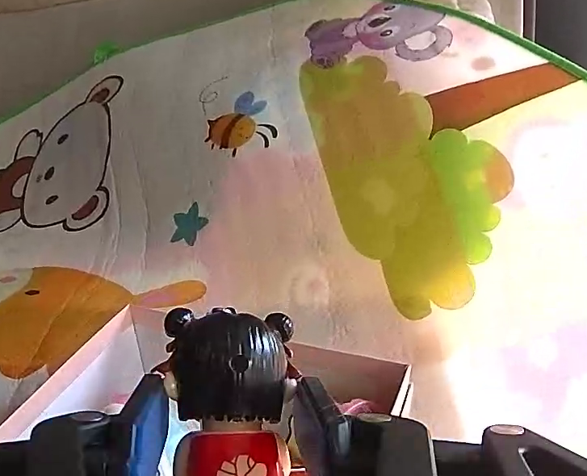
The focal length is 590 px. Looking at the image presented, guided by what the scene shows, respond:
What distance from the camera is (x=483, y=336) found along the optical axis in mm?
415

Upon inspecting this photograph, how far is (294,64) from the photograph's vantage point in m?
0.595

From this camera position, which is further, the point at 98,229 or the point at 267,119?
the point at 98,229

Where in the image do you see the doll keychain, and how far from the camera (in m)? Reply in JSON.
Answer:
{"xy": [232, 428], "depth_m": 0.122}

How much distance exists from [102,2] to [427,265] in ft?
3.268

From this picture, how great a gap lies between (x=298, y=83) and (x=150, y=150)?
18.7 cm

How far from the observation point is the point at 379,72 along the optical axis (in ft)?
1.774

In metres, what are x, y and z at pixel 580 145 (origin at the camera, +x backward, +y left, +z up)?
(-0.445, -0.234, 0.074)

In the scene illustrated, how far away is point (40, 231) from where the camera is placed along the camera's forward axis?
2.266 feet

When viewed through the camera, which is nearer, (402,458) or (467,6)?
(402,458)

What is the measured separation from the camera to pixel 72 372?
35.0cm

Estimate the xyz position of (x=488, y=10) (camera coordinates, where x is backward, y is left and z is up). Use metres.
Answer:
(-0.704, -0.255, 0.290)

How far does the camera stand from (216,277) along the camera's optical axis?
0.551 metres

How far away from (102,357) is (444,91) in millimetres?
355

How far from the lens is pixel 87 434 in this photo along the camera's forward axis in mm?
91

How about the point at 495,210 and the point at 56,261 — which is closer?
the point at 495,210

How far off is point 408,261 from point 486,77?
7.08 inches

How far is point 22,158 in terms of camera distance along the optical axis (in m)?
0.792
